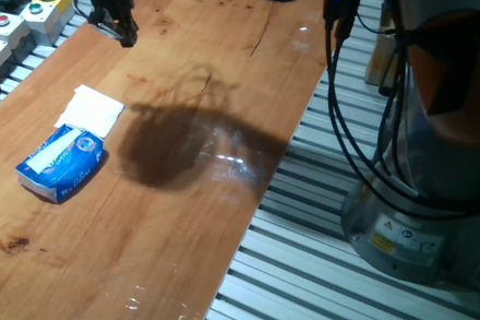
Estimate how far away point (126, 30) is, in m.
0.817
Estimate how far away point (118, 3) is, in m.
0.779
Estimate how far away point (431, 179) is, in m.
0.654
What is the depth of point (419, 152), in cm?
66.7
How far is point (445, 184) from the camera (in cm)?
64.9
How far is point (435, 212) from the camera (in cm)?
66.2
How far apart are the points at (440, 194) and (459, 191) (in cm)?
2.4
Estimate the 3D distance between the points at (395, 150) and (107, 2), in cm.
46.9
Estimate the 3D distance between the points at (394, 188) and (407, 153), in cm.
5.1
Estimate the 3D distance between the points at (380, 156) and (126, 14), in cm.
45.1
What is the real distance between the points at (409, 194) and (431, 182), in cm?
3.2
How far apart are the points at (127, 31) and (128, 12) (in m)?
0.030
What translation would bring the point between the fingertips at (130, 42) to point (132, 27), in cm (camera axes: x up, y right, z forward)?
2.0, 0.6, -1.6
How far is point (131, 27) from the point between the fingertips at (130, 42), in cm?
2.7
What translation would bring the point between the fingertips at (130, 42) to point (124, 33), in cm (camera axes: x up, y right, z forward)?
0.8, -0.5, -3.1
